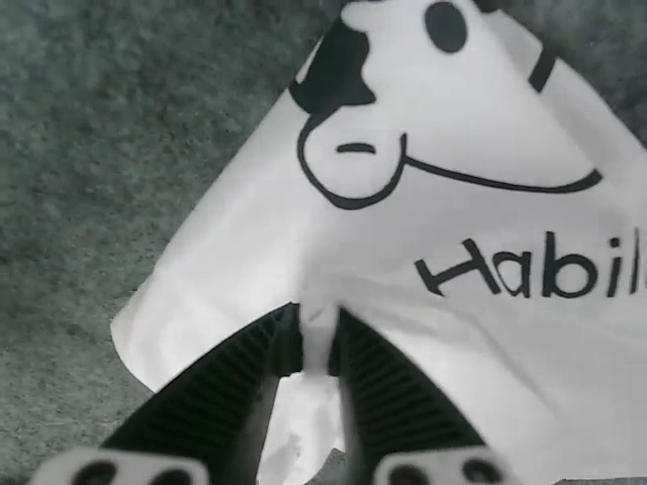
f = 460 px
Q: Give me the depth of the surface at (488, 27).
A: ~10.9cm
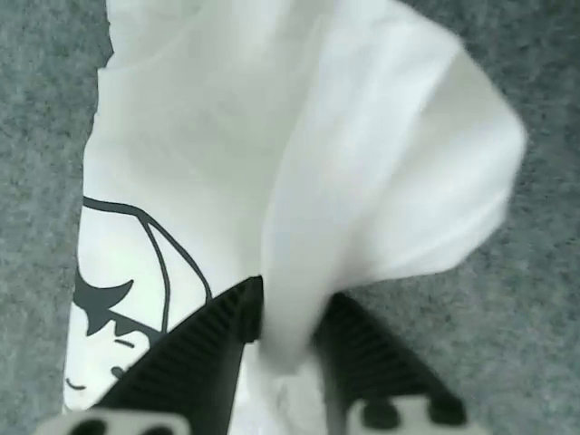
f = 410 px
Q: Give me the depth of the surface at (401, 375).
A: ~8.9cm
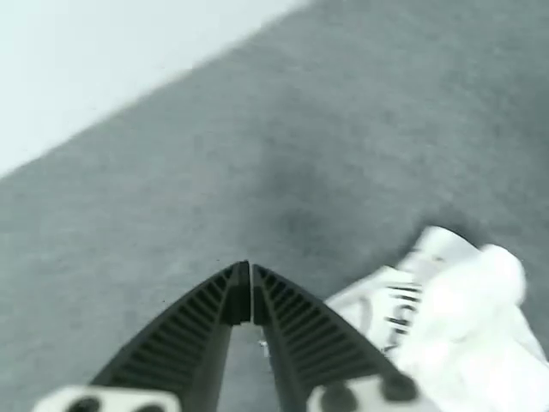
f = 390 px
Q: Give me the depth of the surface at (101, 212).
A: ~25.6cm
